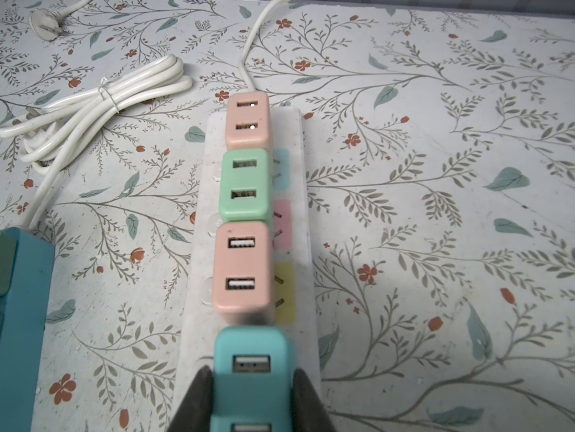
what move in the camera's directions, left/right, up/down and forward/back, gets the teal socket at (247, 167) to where the white power strip at (292, 286) is? Answer in centimeters. -> 2.6 cm right, 6.2 cm down, 1.7 cm forward
Is the teal socket more than 6 cm in width? Reply YES or NO. -> NO
